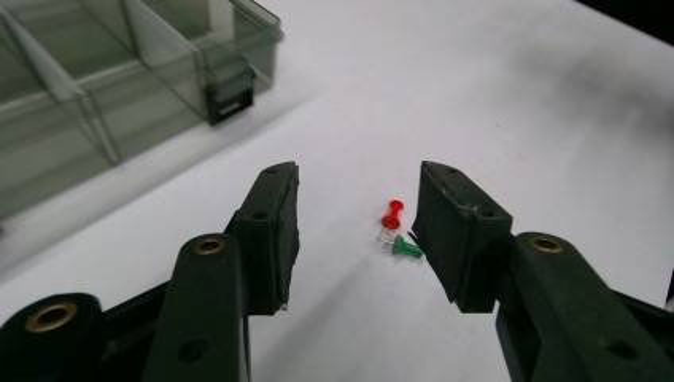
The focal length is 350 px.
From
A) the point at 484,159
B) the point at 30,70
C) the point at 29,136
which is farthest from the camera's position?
the point at 484,159

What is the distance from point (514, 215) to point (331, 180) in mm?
102

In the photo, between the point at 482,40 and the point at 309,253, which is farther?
the point at 482,40

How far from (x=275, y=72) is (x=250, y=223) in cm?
16.5

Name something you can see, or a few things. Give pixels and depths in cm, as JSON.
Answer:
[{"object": "red pushpin", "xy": [393, 215], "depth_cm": 16.4}]

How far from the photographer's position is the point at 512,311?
0.228 feet

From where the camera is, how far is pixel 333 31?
25.7 cm

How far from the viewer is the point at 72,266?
129 millimetres

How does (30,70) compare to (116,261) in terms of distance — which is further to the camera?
(30,70)

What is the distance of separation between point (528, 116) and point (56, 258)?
0.280m

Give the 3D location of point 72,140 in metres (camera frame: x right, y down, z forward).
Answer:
(-0.102, -0.019, 0.131)

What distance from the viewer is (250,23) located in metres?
0.189

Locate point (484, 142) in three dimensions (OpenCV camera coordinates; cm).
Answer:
(9.3, -3.1, 21.9)

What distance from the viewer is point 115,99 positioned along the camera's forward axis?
0.436 feet

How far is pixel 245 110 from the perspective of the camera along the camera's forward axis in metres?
0.193

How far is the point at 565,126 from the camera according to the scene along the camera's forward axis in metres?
0.247

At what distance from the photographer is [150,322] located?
0.207 feet

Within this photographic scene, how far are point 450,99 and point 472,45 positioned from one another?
8.5 cm
